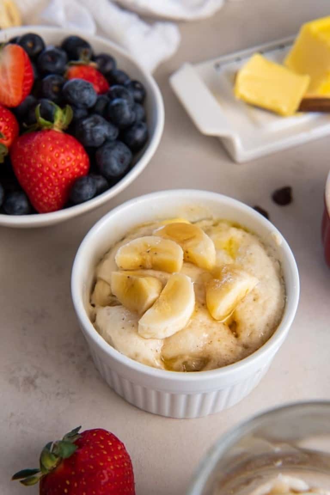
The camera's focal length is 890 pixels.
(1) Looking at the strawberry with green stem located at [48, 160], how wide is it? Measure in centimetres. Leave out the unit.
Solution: 3.4
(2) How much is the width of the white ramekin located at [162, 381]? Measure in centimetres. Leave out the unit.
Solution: 9.1
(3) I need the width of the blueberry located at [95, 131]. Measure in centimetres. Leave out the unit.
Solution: 1.9
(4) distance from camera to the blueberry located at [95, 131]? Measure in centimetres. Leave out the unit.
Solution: 39.7
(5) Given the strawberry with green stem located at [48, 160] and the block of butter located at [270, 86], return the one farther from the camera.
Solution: block of butter
